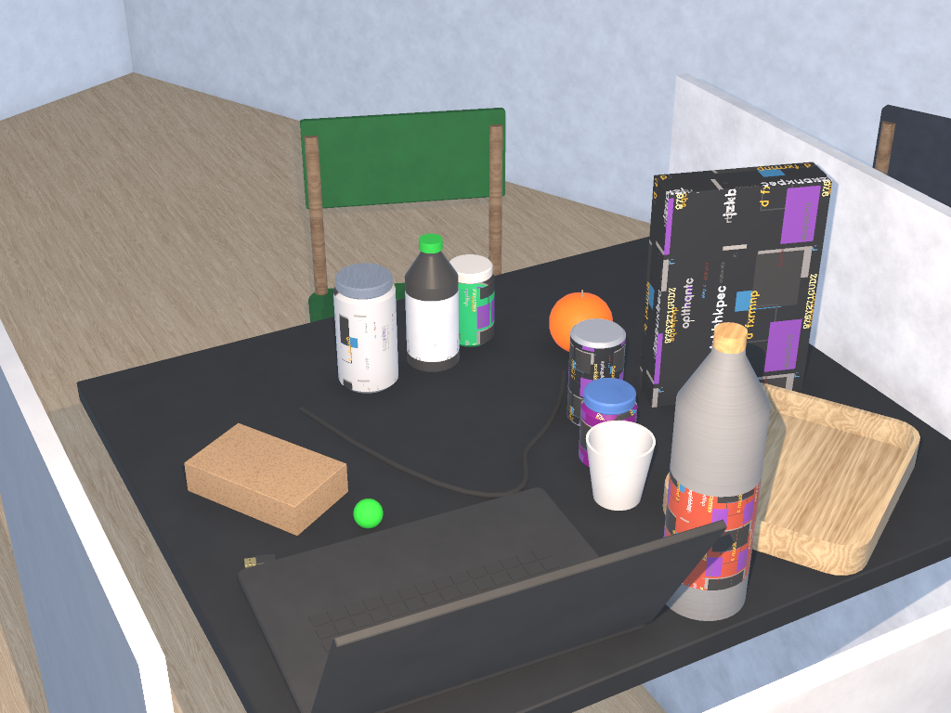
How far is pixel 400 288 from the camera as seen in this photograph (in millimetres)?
2979

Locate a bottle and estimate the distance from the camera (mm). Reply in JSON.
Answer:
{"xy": [718, 473], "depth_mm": 1281}

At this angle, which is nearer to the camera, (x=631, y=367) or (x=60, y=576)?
(x=60, y=576)

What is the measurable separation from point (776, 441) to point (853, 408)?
10.1 cm

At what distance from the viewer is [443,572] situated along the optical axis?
55.95 inches

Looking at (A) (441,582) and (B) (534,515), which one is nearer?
(A) (441,582)

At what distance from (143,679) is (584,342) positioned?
74.2 centimetres

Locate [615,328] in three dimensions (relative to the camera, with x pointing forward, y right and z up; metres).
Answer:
(1.632, 0.166, 0.034)

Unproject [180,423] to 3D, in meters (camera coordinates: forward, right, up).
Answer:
(1.678, -0.360, -0.082)

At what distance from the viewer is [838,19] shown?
12.010ft

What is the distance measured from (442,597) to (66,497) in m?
0.40

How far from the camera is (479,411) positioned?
170.0 cm

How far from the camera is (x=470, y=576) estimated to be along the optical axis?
1.42m

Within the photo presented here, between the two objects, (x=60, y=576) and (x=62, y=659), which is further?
(x=62, y=659)

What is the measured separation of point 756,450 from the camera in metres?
1.28

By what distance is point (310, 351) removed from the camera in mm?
1824

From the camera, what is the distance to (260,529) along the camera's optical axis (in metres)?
1.50

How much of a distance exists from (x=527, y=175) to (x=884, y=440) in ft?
9.79

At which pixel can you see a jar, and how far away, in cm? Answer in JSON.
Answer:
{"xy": [366, 328], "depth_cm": 168.0}
